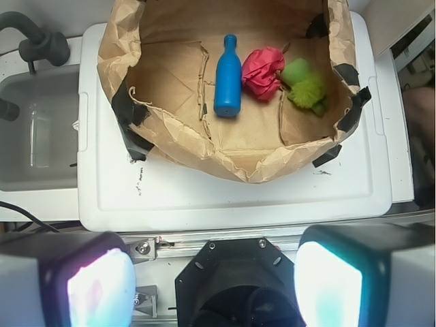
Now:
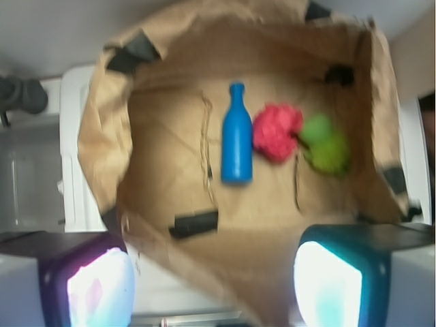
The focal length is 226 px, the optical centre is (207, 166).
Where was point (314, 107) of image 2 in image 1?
[296, 57]
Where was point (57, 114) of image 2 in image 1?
[78, 63]
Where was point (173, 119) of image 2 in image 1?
[175, 65]
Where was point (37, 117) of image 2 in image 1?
[60, 67]
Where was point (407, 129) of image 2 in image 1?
[381, 79]
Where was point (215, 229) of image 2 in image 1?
hidden
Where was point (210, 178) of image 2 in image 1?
[205, 112]
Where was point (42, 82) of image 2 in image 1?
[67, 38]
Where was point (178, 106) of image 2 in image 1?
[180, 54]
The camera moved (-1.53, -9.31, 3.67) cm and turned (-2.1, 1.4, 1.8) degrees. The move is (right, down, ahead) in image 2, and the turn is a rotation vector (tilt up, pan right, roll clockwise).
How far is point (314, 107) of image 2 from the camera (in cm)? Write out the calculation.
In image 1: (296, 57)
Lens distortion: small
Without the rotation = (296, 57) rotated by (2.1, -1.4, -1.8) degrees = (288, 45)
Parallax in y = 45 - 107 = -62 px
Pixels from centre = 45 - 166 = -121 px
Depth = (focal length × move down - pixels from centre × move ahead) / parallax = (226 × (-9.31) - (-121) × 3.67) / (-62) = (-2104.06 - (-444.07)) / (-62) = -1659.99 / (-62) = 26.8 cm
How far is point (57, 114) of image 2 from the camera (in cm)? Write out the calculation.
In image 1: (78, 63)
Lens distortion: too large to triangulate
Depth ≈ 27.9 cm
